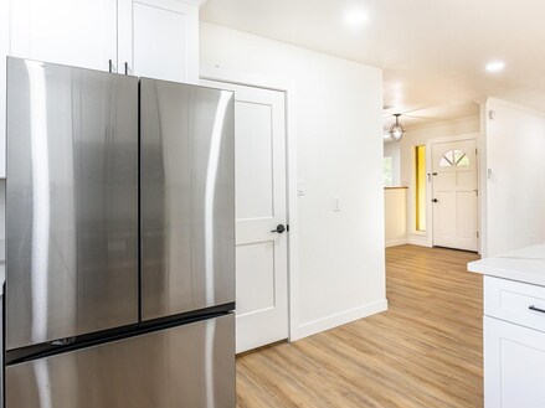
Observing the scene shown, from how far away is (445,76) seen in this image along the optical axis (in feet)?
11.9

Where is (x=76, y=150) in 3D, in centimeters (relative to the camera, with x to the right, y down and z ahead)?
(-75, -21, 145)

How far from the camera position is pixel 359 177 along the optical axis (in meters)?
3.27

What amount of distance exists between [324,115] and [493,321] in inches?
81.1

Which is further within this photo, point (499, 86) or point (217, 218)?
point (499, 86)

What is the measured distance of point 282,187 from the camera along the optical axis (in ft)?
9.27

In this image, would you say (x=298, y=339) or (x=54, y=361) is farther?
(x=298, y=339)

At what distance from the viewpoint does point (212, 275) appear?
1.72 meters

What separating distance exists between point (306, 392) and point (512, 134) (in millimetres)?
4722

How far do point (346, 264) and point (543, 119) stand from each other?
4802 mm

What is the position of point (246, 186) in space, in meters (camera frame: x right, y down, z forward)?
(-0.18, -0.13, 2.68)

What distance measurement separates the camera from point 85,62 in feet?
6.01

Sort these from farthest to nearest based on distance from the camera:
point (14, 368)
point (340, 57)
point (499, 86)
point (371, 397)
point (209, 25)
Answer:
point (499, 86) → point (340, 57) → point (209, 25) → point (371, 397) → point (14, 368)

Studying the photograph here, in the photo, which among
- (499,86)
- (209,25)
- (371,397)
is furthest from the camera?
(499,86)

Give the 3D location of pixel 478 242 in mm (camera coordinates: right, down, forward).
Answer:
(3515, 653, 5822)

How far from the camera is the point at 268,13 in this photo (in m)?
2.33

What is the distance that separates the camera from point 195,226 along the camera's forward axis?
5.50ft

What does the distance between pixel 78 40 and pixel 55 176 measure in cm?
82

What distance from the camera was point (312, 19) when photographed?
238 cm

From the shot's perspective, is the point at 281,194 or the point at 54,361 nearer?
the point at 54,361

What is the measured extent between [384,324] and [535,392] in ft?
5.94

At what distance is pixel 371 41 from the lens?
273 cm

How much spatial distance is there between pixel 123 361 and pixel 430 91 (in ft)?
13.9
